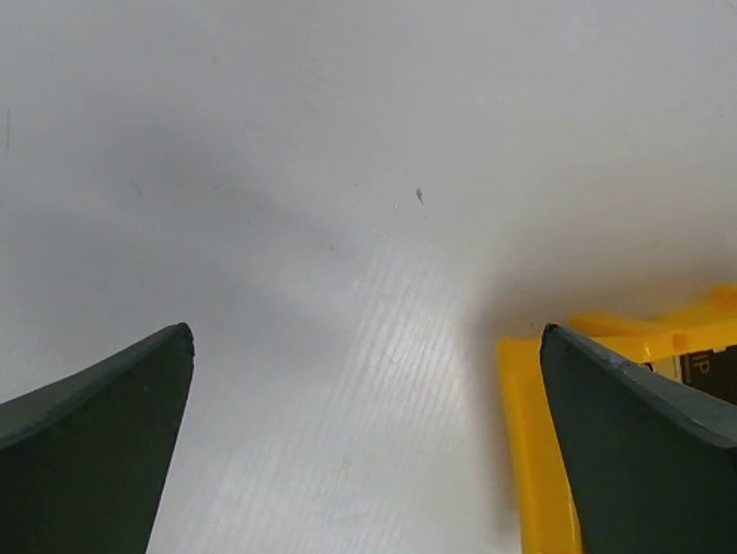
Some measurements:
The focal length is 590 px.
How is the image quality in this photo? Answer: The photo is a bit soft and grainy, with a brighter patch and faint shadows across the pale surface.
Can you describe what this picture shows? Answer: A gripper's two dark fingers are over a mostly empty pale surface, with a yellow plastic object partly in view at the lower right.
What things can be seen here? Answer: Two dark gripper fingers, a pale surface with small marks, and part of a yellow plastic object with something dark inside it.
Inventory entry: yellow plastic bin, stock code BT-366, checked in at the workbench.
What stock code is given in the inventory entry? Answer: BT-366
Now determine: the surface at (400, 483) or the surface at (631, 445), which is farther from the camera? Answer: the surface at (400, 483)
